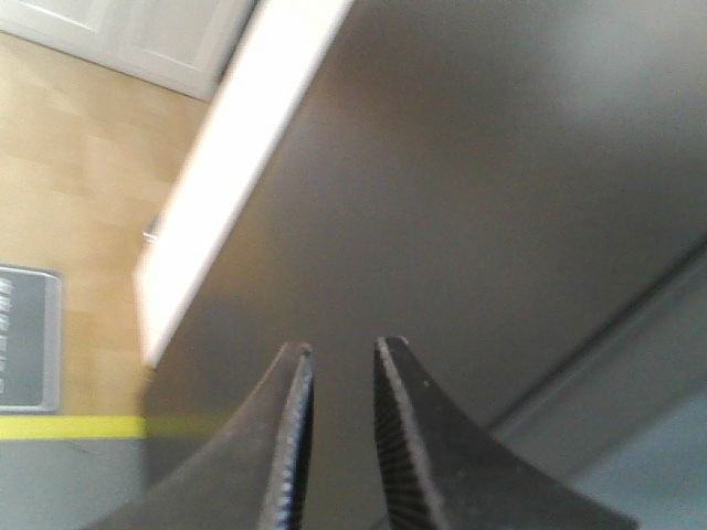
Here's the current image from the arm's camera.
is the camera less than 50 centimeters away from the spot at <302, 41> No
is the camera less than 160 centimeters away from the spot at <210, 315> Yes
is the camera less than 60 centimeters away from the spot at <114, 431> No
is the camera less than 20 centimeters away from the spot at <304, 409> Yes
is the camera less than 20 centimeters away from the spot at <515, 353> No
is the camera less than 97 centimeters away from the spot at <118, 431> No
